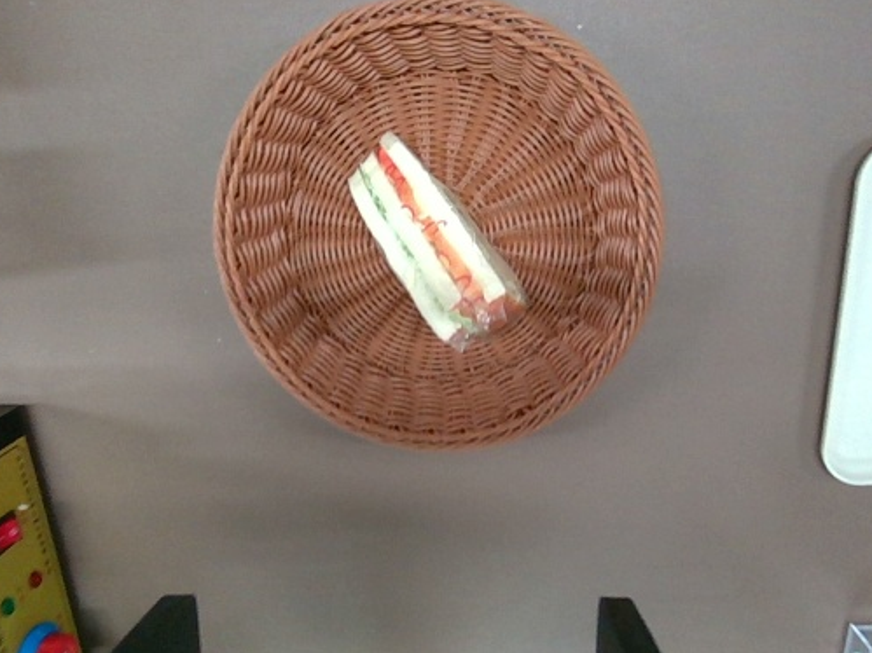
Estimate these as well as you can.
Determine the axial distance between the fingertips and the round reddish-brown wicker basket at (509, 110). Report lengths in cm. 32.1
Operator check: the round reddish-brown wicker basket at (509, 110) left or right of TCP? right
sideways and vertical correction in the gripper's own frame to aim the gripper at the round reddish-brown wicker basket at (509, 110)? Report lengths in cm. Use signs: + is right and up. (5.1, 18.7)
